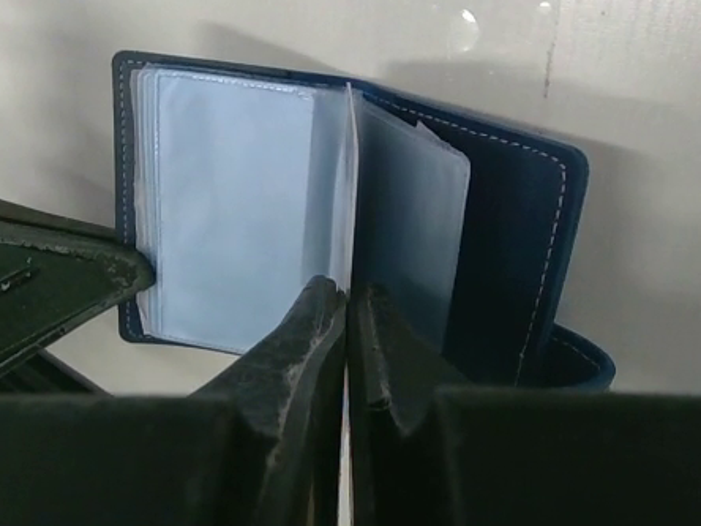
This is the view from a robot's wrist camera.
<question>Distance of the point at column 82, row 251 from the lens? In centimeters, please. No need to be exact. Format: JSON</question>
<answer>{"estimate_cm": 20}</answer>
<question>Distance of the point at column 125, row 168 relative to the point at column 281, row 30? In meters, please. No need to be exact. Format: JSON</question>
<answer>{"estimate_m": 0.07}</answer>
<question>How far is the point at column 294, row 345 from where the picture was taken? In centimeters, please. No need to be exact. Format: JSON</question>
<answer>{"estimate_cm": 10}</answer>
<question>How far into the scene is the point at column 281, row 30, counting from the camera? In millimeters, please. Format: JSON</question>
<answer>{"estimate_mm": 188}</answer>
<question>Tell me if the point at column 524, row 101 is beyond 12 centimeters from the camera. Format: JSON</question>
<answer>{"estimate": true}</answer>
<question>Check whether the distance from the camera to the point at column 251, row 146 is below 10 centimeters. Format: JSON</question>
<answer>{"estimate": false}</answer>
